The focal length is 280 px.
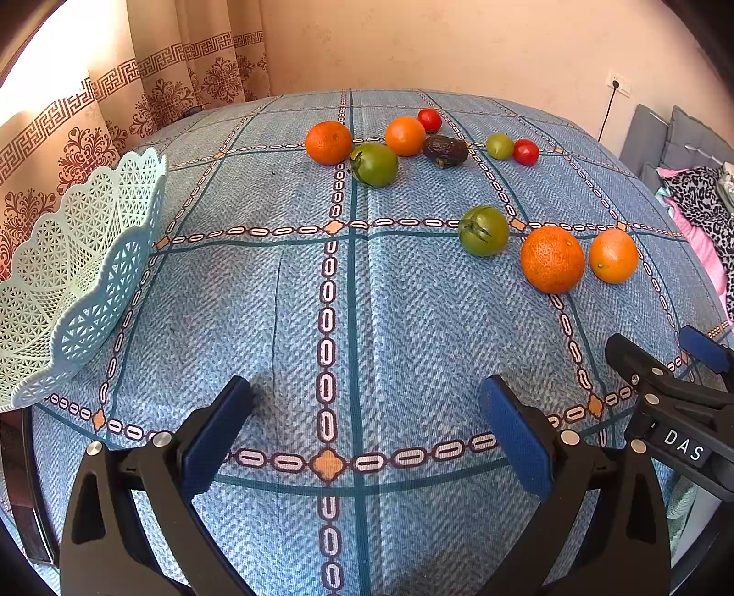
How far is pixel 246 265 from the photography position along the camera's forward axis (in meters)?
0.150

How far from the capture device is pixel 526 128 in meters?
0.279

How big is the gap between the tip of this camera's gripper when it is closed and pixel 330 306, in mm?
36

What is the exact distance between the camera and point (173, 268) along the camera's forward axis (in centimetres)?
14.6

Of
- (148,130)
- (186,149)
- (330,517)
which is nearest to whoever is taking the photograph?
(330,517)

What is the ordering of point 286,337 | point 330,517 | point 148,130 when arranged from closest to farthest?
point 330,517 < point 286,337 < point 148,130

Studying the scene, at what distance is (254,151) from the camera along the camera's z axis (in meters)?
0.230

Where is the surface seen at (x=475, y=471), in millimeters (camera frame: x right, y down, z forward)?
(43, 65, 89)

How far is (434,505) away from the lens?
0.082 metres

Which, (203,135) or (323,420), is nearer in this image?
(323,420)

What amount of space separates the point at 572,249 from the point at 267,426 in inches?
6.55

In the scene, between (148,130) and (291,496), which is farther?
(148,130)

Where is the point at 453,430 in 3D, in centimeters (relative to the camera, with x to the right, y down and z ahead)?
(3.5, 5.1, 9.9)

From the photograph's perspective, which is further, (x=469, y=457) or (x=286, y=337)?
(x=286, y=337)

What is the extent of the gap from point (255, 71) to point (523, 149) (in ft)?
3.300

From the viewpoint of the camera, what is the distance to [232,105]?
1.280ft

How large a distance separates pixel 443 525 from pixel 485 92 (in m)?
1.234

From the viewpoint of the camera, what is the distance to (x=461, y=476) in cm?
8.8

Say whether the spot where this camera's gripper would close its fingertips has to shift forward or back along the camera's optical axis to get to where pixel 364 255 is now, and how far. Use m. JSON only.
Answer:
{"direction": "forward", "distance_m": 0.021}

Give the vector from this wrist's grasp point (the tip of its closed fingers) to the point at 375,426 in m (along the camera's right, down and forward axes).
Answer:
(0.005, 0.014, -0.029)

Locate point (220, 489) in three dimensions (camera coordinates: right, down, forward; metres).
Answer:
(-0.057, 0.075, 0.084)

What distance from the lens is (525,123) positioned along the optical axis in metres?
0.292

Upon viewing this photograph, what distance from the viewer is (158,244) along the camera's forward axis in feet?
0.529

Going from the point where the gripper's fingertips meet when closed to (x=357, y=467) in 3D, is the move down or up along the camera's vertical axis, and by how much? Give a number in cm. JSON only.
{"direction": "down", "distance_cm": 2.7}

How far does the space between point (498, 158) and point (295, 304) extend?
228 millimetres

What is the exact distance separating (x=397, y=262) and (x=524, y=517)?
13.7cm

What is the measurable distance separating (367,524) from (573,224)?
0.234 m
